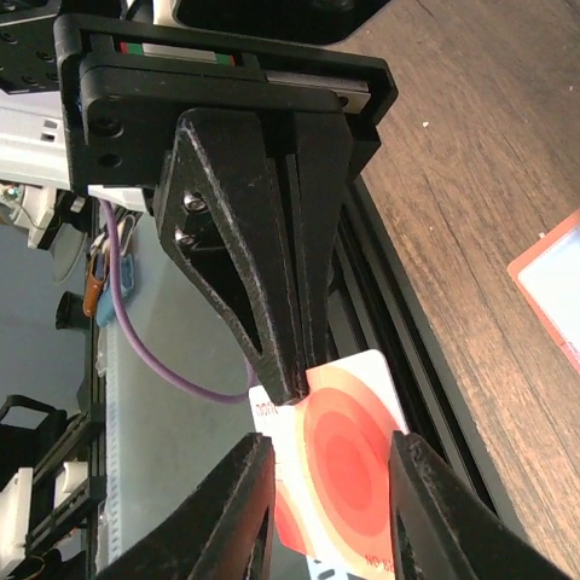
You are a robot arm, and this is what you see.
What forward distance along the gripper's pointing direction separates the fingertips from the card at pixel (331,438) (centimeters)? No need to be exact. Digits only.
2
